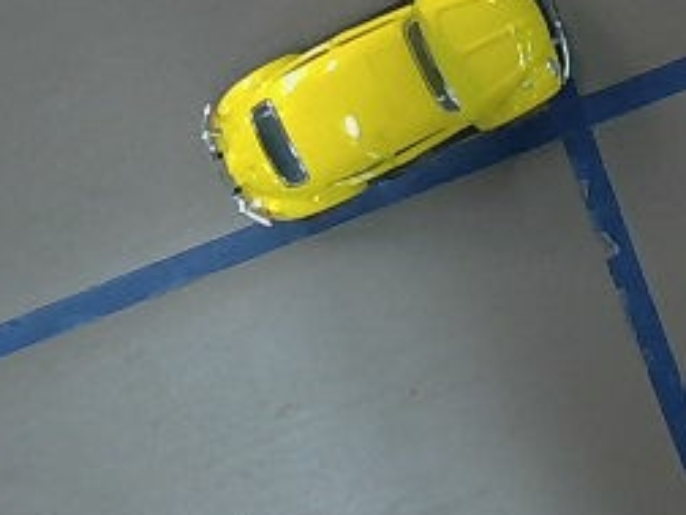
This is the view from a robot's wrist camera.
| the yellow beetle car at pixel x=461, y=58 span across | 0.04 m |
| true length of the yellow beetle car at pixel x=461, y=58 | 0.10 m |
